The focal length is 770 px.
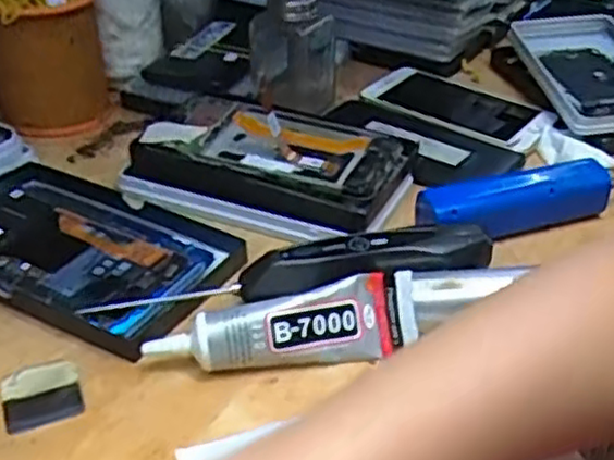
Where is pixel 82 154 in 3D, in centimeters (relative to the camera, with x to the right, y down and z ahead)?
(-16.2, -5.5, 59.8)

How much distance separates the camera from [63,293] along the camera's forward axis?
0.44m

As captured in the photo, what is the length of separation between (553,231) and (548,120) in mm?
140

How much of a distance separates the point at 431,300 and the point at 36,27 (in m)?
0.35

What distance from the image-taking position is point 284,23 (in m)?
0.60

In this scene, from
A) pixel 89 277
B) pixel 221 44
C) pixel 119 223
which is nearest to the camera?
pixel 89 277

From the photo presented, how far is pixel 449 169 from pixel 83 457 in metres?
0.32

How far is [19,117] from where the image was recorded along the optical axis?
0.62 meters

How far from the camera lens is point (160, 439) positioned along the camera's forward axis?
372 millimetres

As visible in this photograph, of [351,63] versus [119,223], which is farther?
[351,63]

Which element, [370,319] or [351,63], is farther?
[351,63]

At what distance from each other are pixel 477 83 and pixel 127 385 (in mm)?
448

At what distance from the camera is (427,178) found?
0.56m

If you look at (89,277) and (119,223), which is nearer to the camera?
(89,277)

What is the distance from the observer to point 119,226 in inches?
19.47

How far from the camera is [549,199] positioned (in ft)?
1.61

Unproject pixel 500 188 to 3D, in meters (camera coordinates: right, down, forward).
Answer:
(0.123, -0.027, 0.483)

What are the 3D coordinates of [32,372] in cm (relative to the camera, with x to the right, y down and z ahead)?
(-13.7, 7.2, 41.0)

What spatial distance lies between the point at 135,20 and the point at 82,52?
6.0cm

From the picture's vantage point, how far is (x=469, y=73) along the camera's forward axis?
71.0 centimetres

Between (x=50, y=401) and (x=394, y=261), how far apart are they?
189mm

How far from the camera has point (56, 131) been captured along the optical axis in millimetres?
614

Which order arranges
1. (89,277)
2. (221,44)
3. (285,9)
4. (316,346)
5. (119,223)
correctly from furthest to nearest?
(221,44), (285,9), (119,223), (89,277), (316,346)
